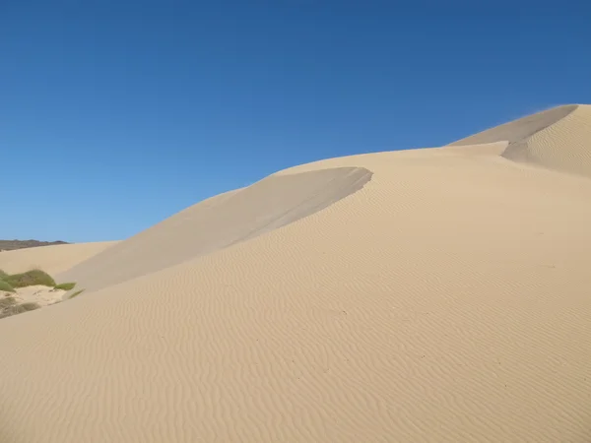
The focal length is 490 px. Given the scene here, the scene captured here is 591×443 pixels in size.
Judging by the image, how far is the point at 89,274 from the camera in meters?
24.0

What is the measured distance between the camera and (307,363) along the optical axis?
20.2ft

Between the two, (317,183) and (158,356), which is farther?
(317,183)

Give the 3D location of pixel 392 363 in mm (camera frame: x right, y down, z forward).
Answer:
(1185, 1738, 5992)

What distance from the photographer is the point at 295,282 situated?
29.8ft

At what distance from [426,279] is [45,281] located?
19974mm

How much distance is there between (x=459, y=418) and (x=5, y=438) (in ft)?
15.2

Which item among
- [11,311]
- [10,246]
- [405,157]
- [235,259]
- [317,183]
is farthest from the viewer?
[10,246]

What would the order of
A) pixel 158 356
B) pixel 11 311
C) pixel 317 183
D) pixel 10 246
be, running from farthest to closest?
1. pixel 10 246
2. pixel 317 183
3. pixel 11 311
4. pixel 158 356

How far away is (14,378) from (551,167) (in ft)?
75.3

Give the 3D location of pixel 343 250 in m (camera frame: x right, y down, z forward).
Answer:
(1.02, 0.62, 10.43)

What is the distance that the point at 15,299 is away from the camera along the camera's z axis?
56.1ft

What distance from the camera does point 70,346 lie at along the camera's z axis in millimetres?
7566

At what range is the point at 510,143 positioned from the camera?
2964 centimetres

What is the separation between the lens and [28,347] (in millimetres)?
7797

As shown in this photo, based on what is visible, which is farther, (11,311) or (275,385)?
(11,311)

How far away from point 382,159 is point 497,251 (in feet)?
45.2

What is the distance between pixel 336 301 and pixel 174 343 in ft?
8.55

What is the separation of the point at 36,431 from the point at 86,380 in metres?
1.13

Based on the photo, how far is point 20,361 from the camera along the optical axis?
23.5 feet

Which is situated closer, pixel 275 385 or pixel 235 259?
pixel 275 385

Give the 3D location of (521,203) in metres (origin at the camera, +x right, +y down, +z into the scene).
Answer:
(6.75, -0.54, 14.65)

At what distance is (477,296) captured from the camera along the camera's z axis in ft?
25.6
